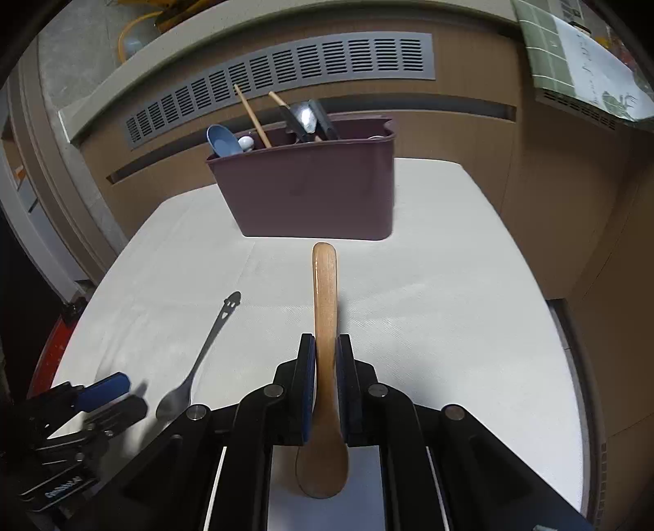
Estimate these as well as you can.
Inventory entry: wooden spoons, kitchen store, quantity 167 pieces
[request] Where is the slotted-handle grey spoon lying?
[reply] It is lying on the white-covered table, to the left of the wooden spoon.
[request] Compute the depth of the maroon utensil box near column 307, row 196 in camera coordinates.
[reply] The maroon utensil box near column 307, row 196 lies at roughly 23 cm from the camera.
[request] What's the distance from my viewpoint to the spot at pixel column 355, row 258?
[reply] The spot at pixel column 355, row 258 appears at a camera distance of 23 cm.
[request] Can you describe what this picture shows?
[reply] A black robot gripper holds a wooden spoon over a white-covered table, with a grey spoon lying to the left and a dark purple bin of utensils at the back.
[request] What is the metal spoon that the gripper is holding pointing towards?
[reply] The held spoon is wooden, not metal.
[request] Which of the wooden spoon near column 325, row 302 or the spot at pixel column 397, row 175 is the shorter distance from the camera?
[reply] In this photo, of the wooden spoon near column 325, row 302 and the spot at pixel column 397, row 175, the one closer to the camera is the wooden spoon near column 325, row 302.
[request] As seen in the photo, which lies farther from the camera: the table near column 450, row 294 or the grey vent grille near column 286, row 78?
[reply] From the camera's viewpoint, the farther of the table near column 450, row 294 and the grey vent grille near column 286, row 78 is the grey vent grille.
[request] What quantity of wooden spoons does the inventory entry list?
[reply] 167 pieces
